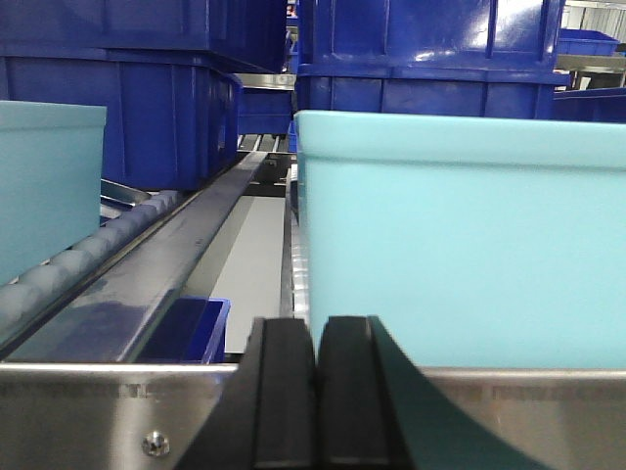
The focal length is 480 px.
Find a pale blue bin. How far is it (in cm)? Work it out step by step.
Position in the image: (51, 142)
Opposite edges: (52, 105), (52, 255)
Span in pixels = 255 - 105 = 150 px
Physical span ≈ 10.9 cm
Distance = focal length · physical span / span in pixels = 480 · 10.9 / 150 = 34.9 cm
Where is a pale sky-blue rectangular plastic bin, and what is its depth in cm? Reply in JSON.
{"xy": [470, 230], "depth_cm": 21.4}
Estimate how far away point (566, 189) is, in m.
0.211
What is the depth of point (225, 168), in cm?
80.3
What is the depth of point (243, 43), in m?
0.697
